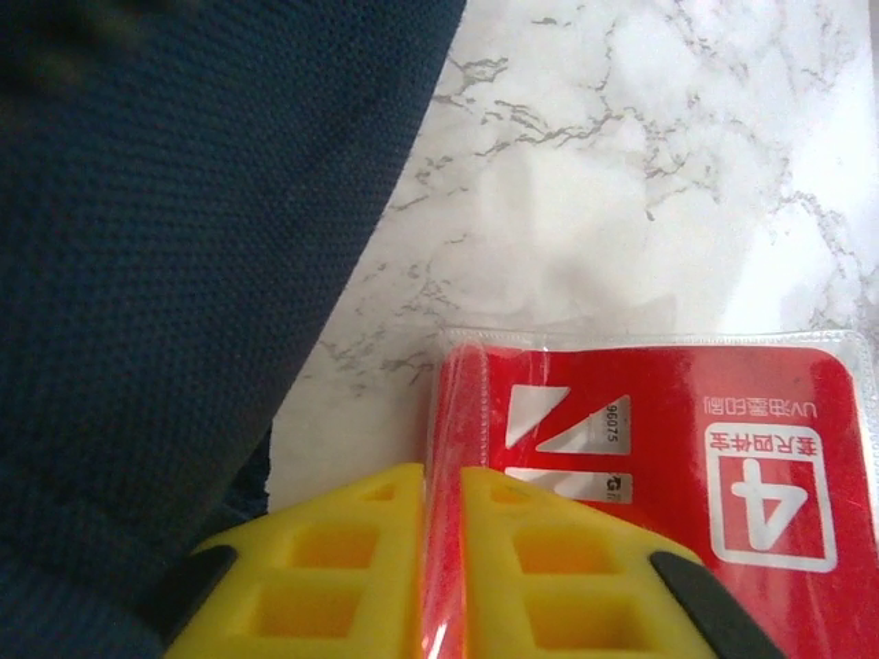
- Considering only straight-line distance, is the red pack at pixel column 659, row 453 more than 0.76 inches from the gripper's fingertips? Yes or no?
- Yes.
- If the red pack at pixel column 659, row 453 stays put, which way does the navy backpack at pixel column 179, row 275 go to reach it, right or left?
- Right.
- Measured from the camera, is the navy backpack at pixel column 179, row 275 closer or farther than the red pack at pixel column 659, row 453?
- Closer.
